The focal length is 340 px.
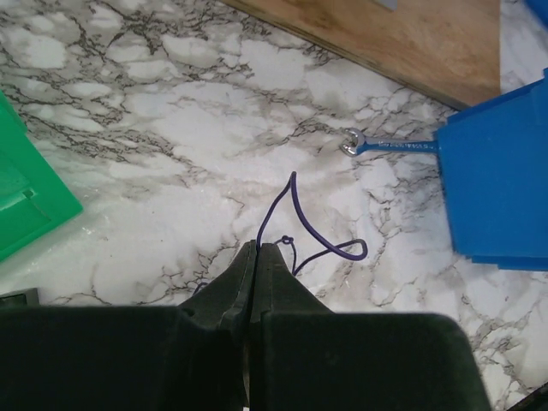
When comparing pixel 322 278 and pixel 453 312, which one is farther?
pixel 453 312

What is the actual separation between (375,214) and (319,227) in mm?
60

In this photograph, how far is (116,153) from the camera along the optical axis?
21.1cm

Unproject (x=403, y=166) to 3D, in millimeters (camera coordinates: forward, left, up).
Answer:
(320, -122, 41)

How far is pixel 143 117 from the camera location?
0.221 meters

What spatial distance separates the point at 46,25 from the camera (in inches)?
7.97

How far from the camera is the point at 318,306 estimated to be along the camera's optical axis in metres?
0.082

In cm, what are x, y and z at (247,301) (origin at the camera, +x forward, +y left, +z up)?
(8.2, 0.7, -2.3)

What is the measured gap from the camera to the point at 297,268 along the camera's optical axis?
25.8 cm

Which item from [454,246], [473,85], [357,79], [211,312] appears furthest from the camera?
[473,85]

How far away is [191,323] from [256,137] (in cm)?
22.7

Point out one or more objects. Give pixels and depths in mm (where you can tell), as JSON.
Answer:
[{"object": "thin dark-blue cable", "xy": [296, 209]}, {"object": "table", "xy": [172, 128], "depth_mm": 229}, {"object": "green bin", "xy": [26, 197], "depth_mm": 150}, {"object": "blue bin", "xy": [497, 188], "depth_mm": 288}]

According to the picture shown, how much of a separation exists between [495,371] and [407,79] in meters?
0.311

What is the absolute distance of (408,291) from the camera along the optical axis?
11.99 inches

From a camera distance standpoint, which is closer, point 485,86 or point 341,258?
point 341,258

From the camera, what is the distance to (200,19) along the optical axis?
247 millimetres

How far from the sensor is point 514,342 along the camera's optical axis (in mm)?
363

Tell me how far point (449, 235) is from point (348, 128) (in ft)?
0.509
